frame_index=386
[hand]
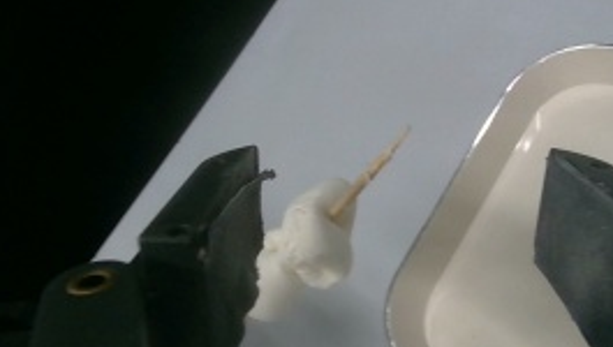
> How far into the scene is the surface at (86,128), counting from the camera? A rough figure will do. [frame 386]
Approximately 83 cm
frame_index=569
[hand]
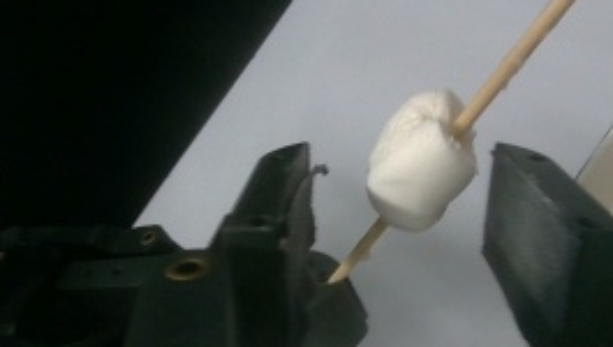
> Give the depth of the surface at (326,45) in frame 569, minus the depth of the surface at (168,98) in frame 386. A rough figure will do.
-51 cm
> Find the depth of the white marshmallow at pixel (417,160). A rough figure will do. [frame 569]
Approximately 8 cm
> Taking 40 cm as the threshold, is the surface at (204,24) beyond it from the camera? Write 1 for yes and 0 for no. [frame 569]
1
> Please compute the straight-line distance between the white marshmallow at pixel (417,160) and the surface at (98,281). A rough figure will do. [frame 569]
Approximately 11 cm
